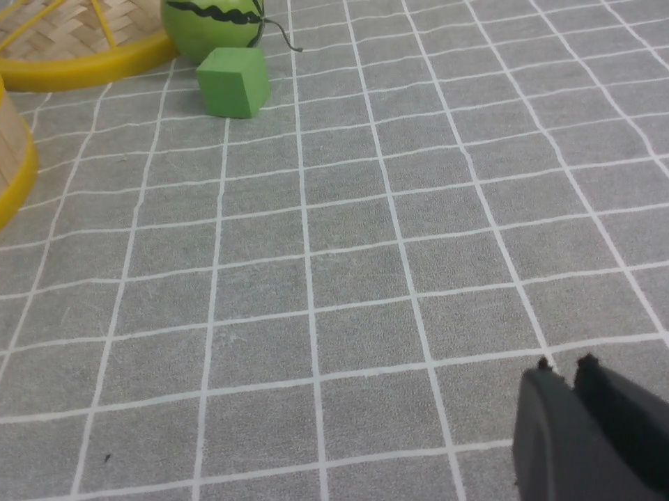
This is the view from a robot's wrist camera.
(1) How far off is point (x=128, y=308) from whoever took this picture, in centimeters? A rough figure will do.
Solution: approx. 32 cm
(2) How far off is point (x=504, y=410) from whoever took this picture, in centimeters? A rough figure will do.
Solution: approx. 26 cm
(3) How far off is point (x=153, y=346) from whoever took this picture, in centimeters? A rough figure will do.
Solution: approx. 30 cm
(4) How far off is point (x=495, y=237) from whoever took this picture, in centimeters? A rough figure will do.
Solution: approx. 33 cm
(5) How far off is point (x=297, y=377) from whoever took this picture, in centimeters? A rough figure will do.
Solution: approx. 28 cm
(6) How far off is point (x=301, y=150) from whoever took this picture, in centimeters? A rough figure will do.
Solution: approx. 41 cm
